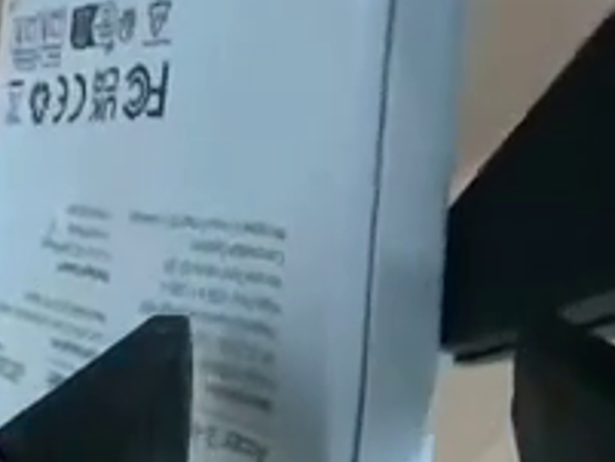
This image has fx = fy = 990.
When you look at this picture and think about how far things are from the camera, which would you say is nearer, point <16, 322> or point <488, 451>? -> point <16, 322>
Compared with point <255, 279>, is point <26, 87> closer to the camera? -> no
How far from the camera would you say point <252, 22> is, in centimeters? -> 11.4
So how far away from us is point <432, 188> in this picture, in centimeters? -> 10.7
